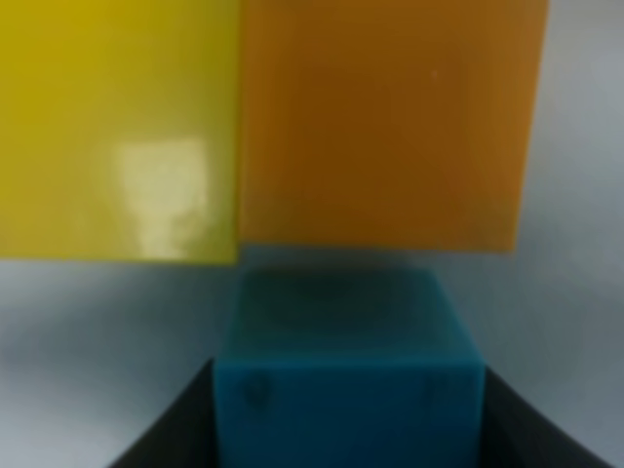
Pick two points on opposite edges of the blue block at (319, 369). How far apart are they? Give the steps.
Physical size ≈ 4.4 cm
Edges: (215, 369), (484, 369)
Size in pixels = 484 - 215 = 269 px
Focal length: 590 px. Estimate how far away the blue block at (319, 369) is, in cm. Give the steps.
Distance = focal length × physical size / size in pixels = 590 × 4.4 / 269 = 9.7 cm
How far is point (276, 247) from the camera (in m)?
0.123
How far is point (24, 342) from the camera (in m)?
0.127
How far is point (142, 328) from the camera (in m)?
0.126
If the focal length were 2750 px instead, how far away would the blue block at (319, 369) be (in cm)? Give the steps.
Distance = focal length × physical size / size in pixels = 2750 × 4.4 / 269 = 45.0 cm
